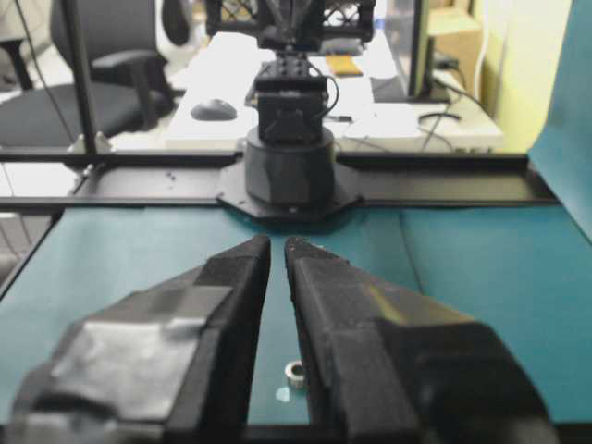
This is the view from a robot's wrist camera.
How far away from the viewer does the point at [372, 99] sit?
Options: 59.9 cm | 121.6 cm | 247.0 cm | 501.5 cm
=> 121.6 cm
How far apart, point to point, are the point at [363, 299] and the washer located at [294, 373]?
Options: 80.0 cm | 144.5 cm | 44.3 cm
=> 44.3 cm
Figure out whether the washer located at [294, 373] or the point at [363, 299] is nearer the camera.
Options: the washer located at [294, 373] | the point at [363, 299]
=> the point at [363, 299]
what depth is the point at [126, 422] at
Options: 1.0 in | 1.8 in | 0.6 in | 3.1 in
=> 3.1 in
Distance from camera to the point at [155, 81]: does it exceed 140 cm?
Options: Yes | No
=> Yes
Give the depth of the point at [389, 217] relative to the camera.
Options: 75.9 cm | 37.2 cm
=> 75.9 cm
